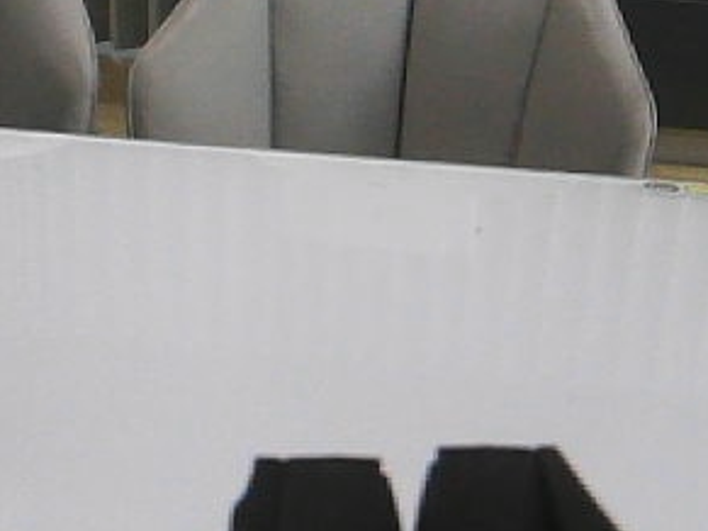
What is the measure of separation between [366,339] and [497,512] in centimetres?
51.2

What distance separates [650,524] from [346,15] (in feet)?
2.537

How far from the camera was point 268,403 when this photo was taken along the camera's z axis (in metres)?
0.557

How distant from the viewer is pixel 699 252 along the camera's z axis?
762 mm

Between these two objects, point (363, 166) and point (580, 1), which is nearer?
point (363, 166)

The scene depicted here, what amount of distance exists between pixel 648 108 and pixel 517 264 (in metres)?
0.380

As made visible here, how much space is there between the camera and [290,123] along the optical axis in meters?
1.181

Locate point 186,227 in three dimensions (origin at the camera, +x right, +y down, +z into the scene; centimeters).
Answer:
(-10.5, -2.4, 75.0)

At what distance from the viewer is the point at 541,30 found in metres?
1.114

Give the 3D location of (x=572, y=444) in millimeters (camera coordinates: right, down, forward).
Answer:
(98, 80, 539)

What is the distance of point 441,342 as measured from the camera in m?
0.625

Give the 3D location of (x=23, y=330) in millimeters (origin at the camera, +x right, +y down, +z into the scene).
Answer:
(-166, 32, 609)

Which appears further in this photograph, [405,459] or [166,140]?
[166,140]

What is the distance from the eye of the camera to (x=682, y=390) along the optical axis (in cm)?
59.3

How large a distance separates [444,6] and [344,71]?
0.117m

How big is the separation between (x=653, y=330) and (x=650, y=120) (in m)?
0.439

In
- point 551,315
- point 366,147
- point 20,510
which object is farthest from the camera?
point 366,147

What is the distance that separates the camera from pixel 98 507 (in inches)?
18.63

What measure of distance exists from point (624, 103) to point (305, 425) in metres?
0.607

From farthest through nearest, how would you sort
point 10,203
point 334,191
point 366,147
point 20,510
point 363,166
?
point 366,147 → point 363,166 → point 334,191 → point 10,203 → point 20,510

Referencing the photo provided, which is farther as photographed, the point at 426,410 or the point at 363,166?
the point at 363,166

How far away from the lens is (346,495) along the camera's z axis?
0.367 feet

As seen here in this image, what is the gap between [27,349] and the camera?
1.935 ft
